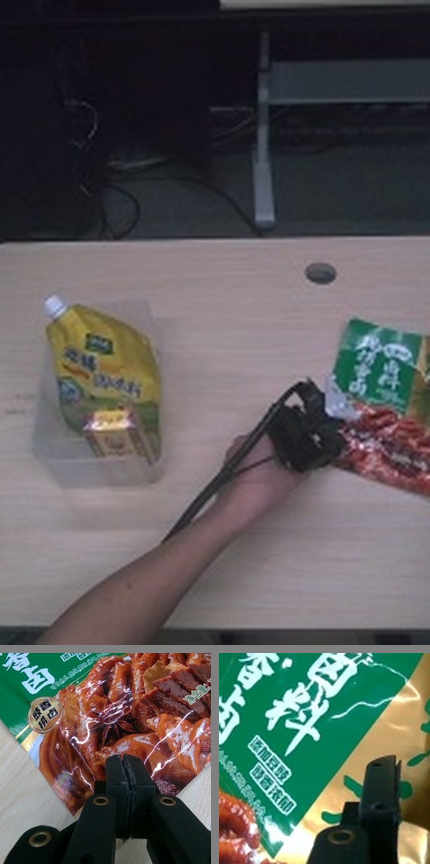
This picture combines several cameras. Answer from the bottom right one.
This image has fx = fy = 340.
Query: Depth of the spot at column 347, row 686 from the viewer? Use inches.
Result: Somewhere near 5 in.
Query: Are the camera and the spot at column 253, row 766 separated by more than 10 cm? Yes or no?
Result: yes
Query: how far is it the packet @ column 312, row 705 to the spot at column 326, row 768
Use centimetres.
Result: Roughly 3 cm in a straight line.
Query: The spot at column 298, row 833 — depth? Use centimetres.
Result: Depth: 13 cm.
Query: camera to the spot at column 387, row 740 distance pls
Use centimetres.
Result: 11 cm from the camera.
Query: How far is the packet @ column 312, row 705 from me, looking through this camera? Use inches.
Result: That's 5 in.
